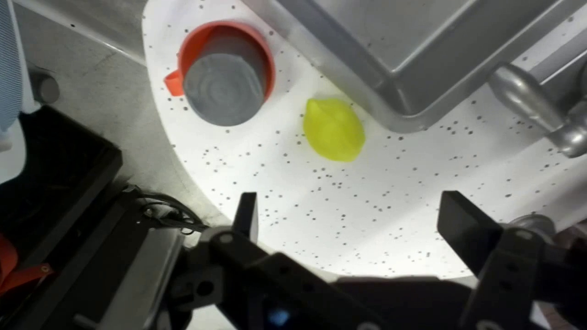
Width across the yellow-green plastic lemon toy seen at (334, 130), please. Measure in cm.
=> 4.3 centimeters
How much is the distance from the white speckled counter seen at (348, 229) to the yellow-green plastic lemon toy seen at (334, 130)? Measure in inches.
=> 5.0 inches
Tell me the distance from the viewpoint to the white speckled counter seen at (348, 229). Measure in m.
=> 0.318 meters
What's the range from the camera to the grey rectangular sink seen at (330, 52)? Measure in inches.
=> 8.8 inches
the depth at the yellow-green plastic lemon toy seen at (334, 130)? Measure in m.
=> 0.224 meters
